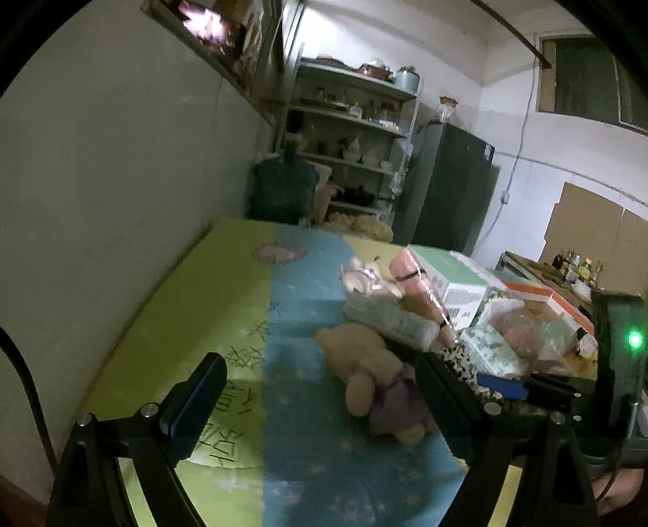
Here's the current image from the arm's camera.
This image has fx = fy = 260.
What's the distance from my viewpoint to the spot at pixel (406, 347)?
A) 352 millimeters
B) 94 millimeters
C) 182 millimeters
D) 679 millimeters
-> C
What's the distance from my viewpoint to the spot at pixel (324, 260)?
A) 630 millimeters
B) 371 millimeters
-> B
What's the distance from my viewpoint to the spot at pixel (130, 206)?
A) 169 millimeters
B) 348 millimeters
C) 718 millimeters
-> A
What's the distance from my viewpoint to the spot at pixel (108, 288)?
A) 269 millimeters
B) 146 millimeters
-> B
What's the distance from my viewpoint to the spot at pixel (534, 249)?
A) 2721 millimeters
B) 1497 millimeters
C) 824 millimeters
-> B
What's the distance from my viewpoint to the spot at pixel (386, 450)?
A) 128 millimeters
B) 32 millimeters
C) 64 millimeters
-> A
